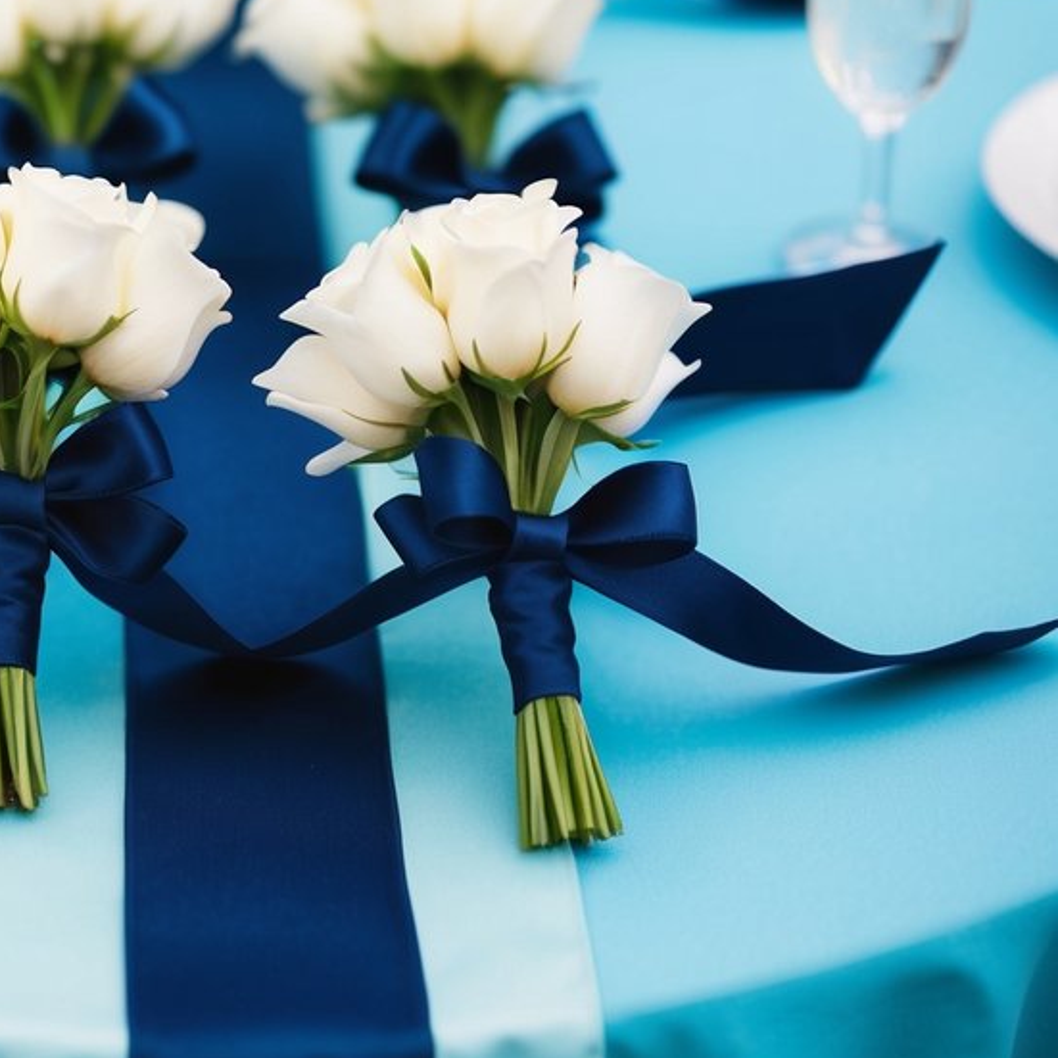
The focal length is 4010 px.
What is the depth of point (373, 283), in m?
1.270
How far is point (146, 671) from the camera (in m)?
1.351
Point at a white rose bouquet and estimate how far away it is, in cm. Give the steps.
Pixel: (496, 388)
Edge pixels: (450, 202), (590, 838)
Size in the image = √((590 - 450)² + (838 - 202)²) = 651 px
Actual size ≈ 20.7 cm
Depth = focal length × actual size / size in the image = 4010 × 20.7 / 651 = 127.5 cm
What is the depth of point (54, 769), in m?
1.305
